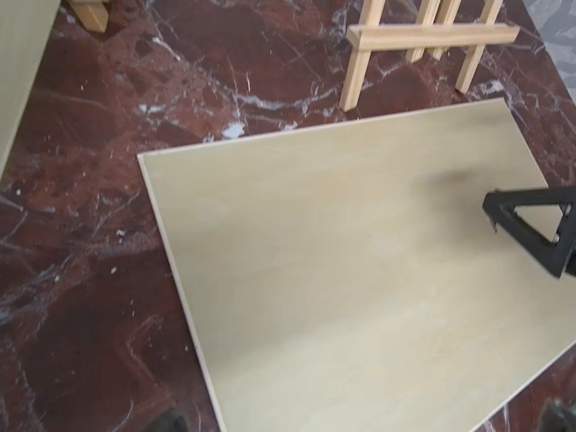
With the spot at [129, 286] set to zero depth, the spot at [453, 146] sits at 11.6cm.
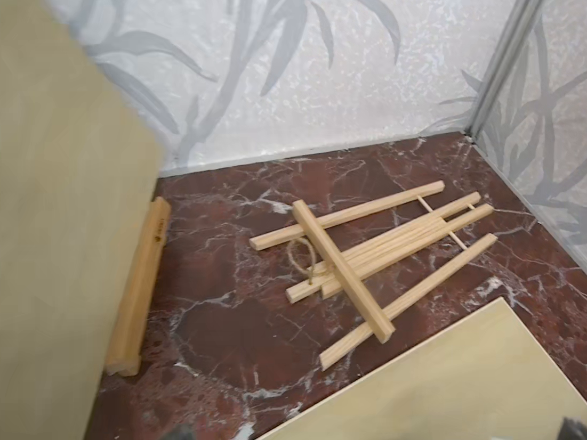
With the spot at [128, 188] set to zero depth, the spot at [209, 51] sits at 7.1cm.
